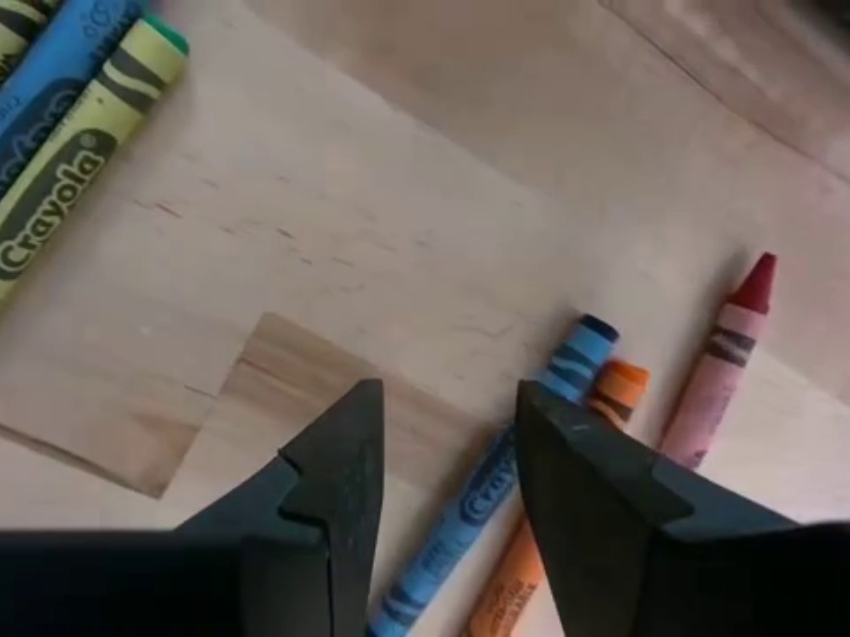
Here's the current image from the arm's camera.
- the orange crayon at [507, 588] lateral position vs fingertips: right: 0.4 in
